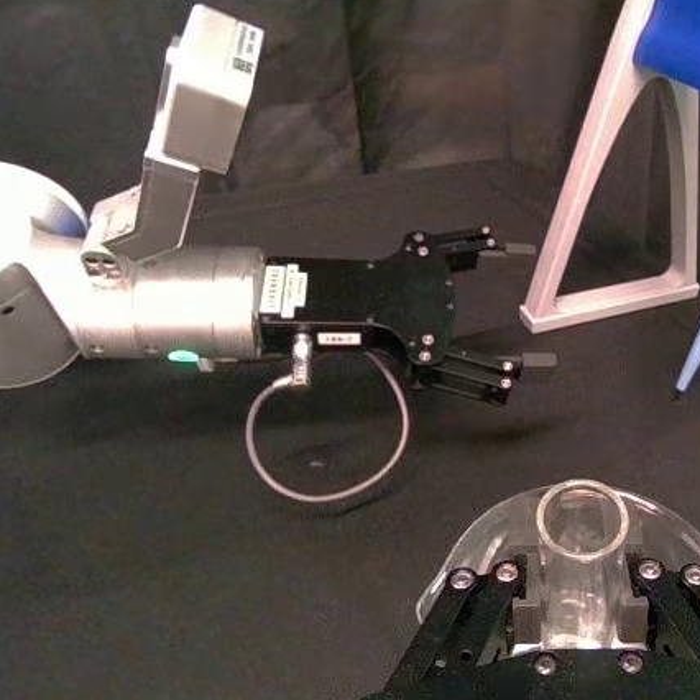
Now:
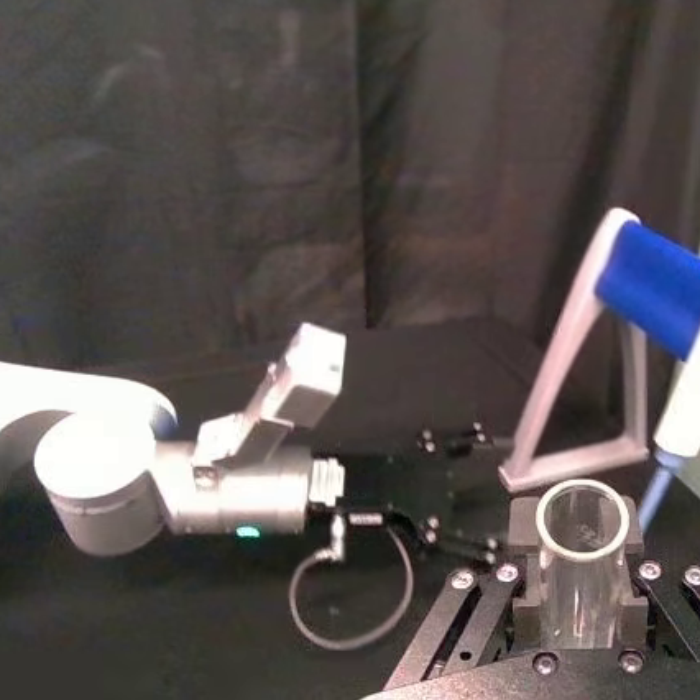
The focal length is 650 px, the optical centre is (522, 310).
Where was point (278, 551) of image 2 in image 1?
[248, 399]
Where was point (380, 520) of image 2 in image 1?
[358, 339]
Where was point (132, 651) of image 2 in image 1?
[61, 510]
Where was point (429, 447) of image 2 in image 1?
[422, 251]
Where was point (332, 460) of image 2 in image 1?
[292, 266]
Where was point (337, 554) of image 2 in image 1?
[301, 379]
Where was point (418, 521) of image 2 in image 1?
[408, 338]
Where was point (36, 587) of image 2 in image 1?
out of view
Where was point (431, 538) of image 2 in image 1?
[426, 358]
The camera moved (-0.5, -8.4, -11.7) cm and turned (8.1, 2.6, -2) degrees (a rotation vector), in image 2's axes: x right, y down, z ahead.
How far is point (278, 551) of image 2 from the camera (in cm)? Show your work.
Match in image 1: (248, 399)
Lens distortion: small
Corrected for the turn = (248, 399) rotated by (-8.1, -2.6, 2) degrees = (199, 487)
Disparity in x = 199 - 278 = -79 px
Pixels from centre = 199 - 522 = -323 px
Depth = (focal length · move right - pixels from centre · move ahead) / disparity = (650 · (-0.5) - (-323) · (-11.7)) / (-79) = (-325 - 3779.1) / (-79) = -4104.1 / (-79) = 52.0 cm
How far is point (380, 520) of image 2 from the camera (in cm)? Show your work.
Match in image 1: (358, 339)
Lens distortion: small
Corrected for the turn = (358, 339) rotated by (-8.1, -2.6, 2) degrees = (321, 427)
Disparity in y = 427 - 520 = -93 px
Pixels from centre = 427 - 310 = 117 px
Depth = (focal length · move down - pixels from centre · move ahead) / disparity = (650 · (-8.4) - 117 · (-11.7)) / (-93) = (-5460 - (-1368.9)) / (-93) = -4091.1 / (-93) = 44.0 cm
